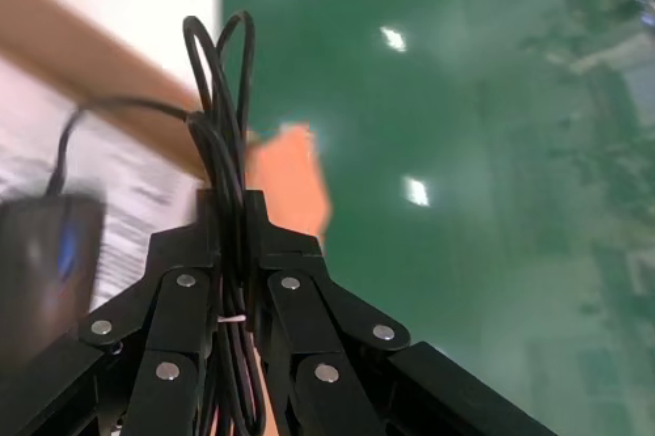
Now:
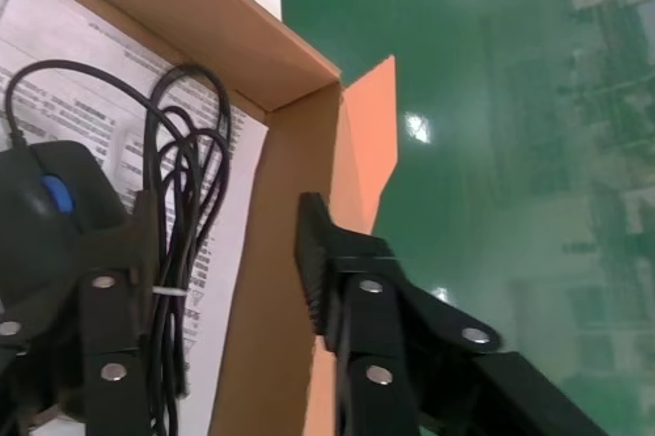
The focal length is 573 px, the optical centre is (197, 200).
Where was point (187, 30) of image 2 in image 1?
[128, 103]
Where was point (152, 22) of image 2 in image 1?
[101, 97]
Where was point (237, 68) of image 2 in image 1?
[171, 132]
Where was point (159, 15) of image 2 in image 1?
[105, 91]
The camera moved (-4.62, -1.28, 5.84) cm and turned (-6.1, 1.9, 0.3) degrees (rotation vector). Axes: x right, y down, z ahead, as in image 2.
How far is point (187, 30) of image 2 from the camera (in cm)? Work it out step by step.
Match in image 1: (128, 103)
Lens distortion: small
Without the rotation = (128, 103) rotated by (6.1, -1.9, -0.3) degrees = (106, 39)
Shift in x = 106 - 187 = -81 px
Pixels from centre = 106 - 197 = -91 px
Depth = (focal length * move right - pixels from centre * move ahead) / shift = (573 * (-4.62) - (-91) * 5.84) / (-81) = (-2647.26 - (-531.44)) / (-81) = -2115.82 / (-81) = 26.1 cm
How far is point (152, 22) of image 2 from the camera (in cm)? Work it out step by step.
Match in image 1: (101, 97)
Lens distortion: small
Without the rotation = (101, 97) rotated by (6.1, -1.9, -0.3) degrees = (78, 32)
Shift in x = 78 - 152 = -74 px
Pixels from centre = 78 - 197 = -119 px
Depth = (focal length * move right - pixels from centre * move ahead) / shift = (573 * (-4.62) - (-119) * 5.84) / (-74) = (-2647.26 - (-694.96)) / (-74) = -1952.3 / (-74) = 26.4 cm
